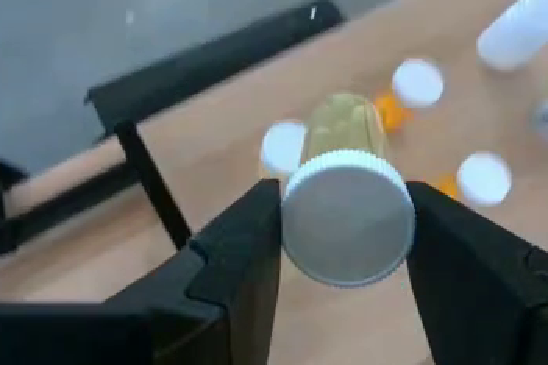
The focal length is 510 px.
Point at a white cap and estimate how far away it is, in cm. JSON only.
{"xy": [347, 217], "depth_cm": 9.5}
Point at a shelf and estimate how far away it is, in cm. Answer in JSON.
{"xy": [536, 192], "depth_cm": 32.4}
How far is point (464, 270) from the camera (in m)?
0.08
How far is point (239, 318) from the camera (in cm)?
6.1
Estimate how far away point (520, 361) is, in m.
0.06
